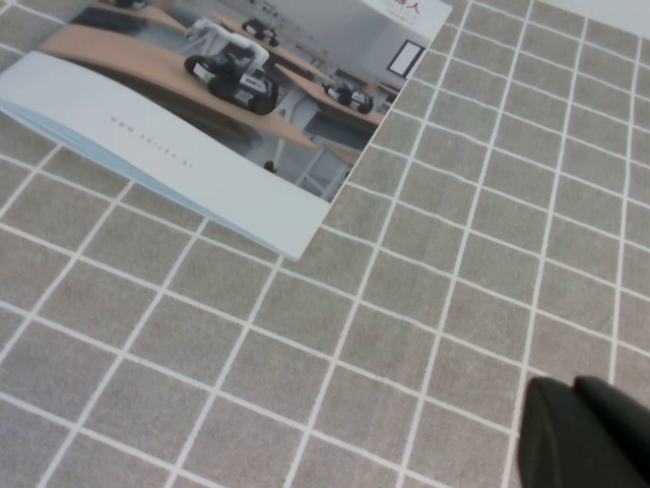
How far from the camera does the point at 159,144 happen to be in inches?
14.15

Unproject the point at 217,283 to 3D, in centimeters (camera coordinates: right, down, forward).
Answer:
(-5.6, 1.4, 32.6)

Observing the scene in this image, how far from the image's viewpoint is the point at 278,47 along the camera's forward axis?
0.427 metres

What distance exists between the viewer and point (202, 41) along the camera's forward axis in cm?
41.2

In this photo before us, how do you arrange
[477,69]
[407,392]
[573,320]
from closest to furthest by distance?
[407,392] → [573,320] → [477,69]

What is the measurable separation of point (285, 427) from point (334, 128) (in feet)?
0.654

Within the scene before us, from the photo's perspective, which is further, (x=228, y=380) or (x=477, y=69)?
(x=477, y=69)

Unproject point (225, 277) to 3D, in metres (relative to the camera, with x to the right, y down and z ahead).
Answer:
(-0.052, 0.010, 0.329)

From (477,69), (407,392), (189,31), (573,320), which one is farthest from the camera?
(477,69)

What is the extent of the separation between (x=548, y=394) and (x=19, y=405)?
24.6cm

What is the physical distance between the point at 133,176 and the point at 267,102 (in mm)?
102

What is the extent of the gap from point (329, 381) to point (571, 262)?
176 millimetres

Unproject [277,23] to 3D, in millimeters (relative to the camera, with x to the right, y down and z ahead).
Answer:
(-32, -166, 440)

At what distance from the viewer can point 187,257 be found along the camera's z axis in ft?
1.087

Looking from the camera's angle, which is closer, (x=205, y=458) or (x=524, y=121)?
(x=205, y=458)

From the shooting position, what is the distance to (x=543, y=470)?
103mm

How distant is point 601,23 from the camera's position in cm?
52.9

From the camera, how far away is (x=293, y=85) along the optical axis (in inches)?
16.24

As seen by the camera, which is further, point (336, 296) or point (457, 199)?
point (457, 199)

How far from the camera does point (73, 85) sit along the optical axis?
14.51 inches

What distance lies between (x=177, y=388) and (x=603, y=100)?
0.383 m

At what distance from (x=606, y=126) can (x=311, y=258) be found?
10.31 inches

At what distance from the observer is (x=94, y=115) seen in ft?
1.180
